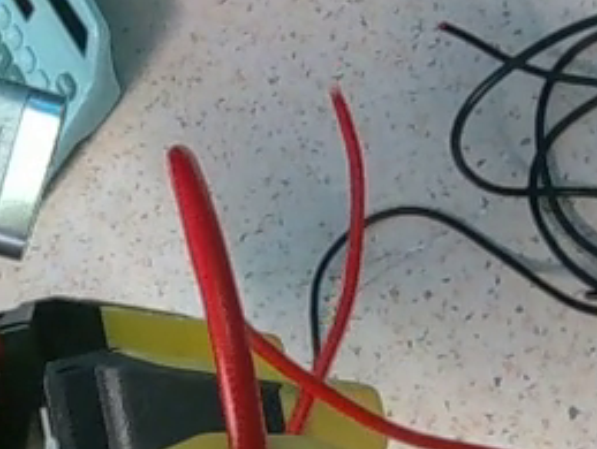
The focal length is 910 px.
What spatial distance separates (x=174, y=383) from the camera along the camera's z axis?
17.5 cm

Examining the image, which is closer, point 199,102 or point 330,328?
point 330,328

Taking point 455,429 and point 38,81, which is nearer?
point 455,429

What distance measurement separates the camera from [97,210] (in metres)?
0.46

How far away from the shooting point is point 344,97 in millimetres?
386

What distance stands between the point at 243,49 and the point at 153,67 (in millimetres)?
59

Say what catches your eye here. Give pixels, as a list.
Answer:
- red cable [217,279]

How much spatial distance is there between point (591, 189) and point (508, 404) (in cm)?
7.9

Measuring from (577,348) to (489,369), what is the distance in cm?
3.2

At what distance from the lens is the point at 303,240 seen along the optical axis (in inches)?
15.14

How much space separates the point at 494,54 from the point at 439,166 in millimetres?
49

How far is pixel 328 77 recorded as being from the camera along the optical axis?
393 millimetres

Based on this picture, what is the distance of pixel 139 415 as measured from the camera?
0.564 ft

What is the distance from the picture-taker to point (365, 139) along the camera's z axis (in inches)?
14.82

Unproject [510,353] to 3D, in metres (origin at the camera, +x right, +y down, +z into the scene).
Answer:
(0.074, 0.045, 0.325)

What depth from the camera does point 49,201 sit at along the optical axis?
48.4cm

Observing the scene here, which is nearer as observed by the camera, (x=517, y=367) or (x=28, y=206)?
(x=28, y=206)

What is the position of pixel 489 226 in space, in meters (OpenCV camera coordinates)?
(0.070, 0.000, 0.338)
